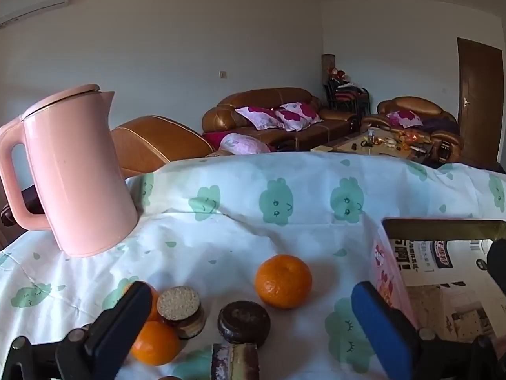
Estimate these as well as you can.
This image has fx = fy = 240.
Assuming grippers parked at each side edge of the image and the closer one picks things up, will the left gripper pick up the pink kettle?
yes
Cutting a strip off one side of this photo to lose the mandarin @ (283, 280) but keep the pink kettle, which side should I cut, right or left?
right
